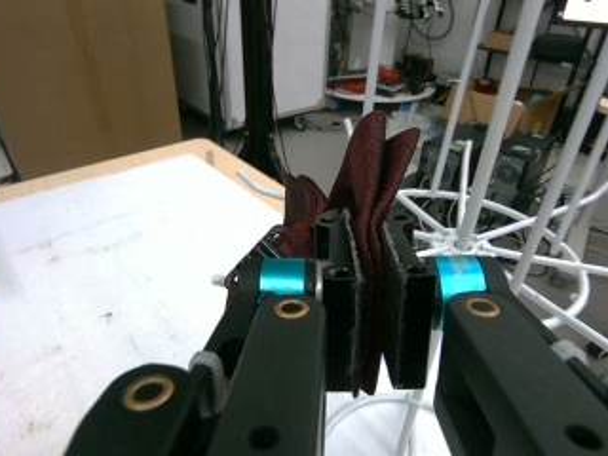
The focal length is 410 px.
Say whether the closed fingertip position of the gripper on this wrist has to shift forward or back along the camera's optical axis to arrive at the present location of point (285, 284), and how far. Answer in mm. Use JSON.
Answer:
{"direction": "back", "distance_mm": 29}

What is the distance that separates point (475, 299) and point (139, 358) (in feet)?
1.187

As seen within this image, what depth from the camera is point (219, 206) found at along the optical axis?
1.932 feet

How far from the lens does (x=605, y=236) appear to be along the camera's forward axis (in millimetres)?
1730

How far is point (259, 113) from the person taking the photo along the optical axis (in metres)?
1.516

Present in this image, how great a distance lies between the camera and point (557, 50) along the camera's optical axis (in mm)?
2403

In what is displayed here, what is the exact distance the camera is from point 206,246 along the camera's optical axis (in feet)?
1.672

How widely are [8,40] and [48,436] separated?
180.1cm

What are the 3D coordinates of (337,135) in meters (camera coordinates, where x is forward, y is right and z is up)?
(2.648, 0.215, 0.591)

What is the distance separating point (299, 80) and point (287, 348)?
265.9cm

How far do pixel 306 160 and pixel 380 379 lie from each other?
2027 mm

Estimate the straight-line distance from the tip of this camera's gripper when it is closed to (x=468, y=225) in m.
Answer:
0.094

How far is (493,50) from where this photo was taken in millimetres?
2716

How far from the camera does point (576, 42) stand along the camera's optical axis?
2.332 meters

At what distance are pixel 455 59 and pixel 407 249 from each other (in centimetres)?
356.2

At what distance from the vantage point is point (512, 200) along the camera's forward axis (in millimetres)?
1626

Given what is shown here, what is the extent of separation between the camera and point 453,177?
157.5 centimetres

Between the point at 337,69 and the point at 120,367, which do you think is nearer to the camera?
the point at 120,367

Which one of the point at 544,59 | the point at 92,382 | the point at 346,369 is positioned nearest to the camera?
the point at 346,369

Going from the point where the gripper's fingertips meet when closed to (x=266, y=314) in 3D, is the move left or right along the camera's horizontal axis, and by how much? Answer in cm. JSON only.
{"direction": "left", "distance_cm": 1.9}

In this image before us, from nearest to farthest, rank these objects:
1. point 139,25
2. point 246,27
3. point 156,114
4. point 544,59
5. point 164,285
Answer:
point 164,285, point 246,27, point 139,25, point 156,114, point 544,59

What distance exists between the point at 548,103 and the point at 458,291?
264.2 centimetres

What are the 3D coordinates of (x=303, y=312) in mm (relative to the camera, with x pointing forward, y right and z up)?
(69, 0, -14)

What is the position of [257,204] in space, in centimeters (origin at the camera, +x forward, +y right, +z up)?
(59.5, -6.6, 3.4)

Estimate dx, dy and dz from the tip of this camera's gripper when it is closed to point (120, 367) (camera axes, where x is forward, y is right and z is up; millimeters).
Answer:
(251, -172, -115)

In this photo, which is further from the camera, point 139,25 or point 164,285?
point 139,25

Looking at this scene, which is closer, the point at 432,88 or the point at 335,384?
the point at 335,384
